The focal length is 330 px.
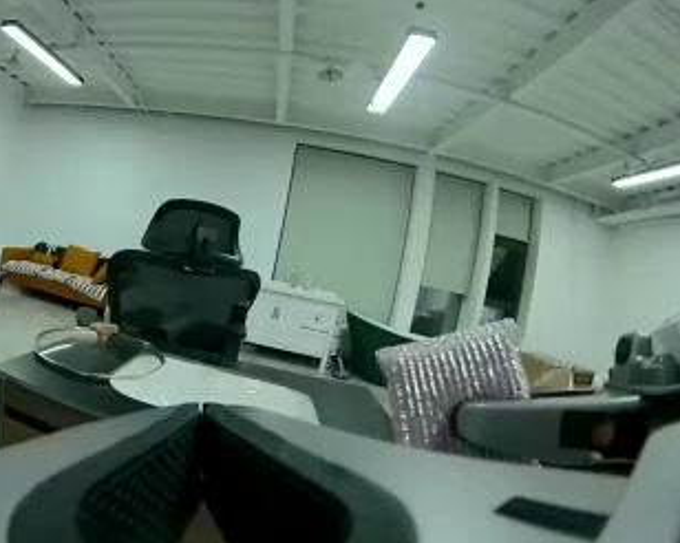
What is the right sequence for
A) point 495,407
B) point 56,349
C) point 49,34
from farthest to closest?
point 49,34, point 56,349, point 495,407

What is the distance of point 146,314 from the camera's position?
3.036 ft

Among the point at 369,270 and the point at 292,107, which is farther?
the point at 369,270

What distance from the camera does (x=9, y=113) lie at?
2671 mm

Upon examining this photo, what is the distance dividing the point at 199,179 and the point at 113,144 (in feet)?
4.309

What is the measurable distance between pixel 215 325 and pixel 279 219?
9.841 feet

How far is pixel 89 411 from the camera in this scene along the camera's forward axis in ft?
1.334

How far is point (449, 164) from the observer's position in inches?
174.74

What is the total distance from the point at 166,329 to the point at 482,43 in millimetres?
2872

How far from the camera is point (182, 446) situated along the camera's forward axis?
0.279ft

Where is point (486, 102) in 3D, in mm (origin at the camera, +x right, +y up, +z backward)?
(1514, 1558, -3166)

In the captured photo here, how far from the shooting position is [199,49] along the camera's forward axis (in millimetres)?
2552

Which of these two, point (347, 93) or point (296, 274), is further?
point (296, 274)

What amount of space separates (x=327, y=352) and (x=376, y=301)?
1013 millimetres

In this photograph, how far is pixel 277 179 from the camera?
3955 millimetres

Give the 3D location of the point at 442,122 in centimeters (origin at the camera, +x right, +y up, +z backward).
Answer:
(123.9, 163.1, -378.2)

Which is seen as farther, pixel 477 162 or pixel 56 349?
pixel 477 162

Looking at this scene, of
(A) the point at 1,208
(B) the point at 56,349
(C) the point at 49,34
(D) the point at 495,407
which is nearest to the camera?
(D) the point at 495,407

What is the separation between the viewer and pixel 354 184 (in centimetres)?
423.2

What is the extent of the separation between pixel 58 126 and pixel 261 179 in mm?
2994

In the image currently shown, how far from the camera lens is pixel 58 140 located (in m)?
3.147

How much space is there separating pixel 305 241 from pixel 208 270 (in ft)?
10.423

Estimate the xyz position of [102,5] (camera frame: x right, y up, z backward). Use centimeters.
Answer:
(-174.1, 225.9, -175.9)
